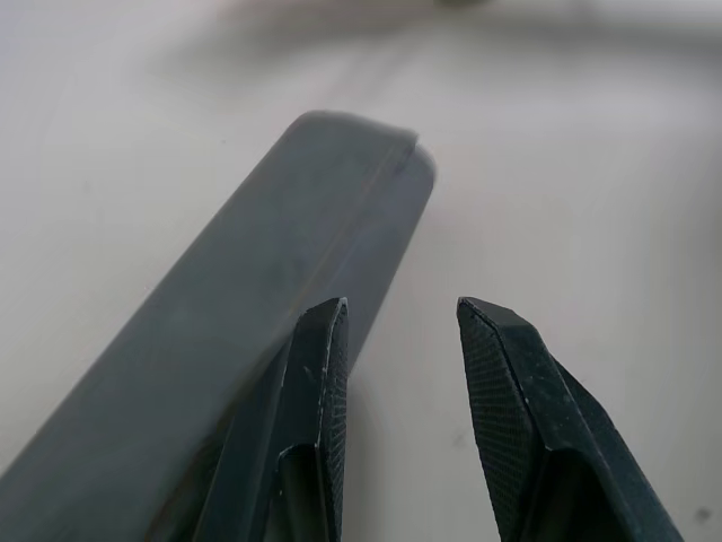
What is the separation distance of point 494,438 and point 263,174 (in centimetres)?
9.6

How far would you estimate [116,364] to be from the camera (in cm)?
9.8

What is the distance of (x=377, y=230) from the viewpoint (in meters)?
0.125

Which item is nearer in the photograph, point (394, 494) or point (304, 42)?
point (394, 494)

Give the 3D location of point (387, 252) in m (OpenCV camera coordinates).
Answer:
(0.008, -0.006, 0.133)

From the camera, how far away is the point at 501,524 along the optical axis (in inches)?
2.82

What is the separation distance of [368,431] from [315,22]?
0.850 feet

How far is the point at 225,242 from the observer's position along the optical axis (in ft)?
0.385

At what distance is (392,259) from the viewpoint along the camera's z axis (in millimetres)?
137

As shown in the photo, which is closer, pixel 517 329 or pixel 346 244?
pixel 517 329

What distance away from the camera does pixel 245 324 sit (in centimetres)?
10.0

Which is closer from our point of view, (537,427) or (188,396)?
(537,427)

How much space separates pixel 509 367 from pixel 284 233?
0.069 m

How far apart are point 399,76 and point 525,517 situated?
222mm

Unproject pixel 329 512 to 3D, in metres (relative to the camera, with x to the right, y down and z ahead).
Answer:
(-0.004, 0.034, 0.063)

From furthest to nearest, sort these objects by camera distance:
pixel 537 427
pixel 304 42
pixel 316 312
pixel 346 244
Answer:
pixel 304 42 > pixel 346 244 > pixel 316 312 > pixel 537 427

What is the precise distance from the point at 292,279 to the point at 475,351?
47 mm

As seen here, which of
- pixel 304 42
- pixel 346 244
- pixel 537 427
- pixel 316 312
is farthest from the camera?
pixel 304 42

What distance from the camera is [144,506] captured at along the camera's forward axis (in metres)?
0.076

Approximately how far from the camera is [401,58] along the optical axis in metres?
0.247

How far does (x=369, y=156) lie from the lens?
0.132 meters

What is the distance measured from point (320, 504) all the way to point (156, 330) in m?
0.061

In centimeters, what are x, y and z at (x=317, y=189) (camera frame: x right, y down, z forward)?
(-1.2, -2.3, 12.5)
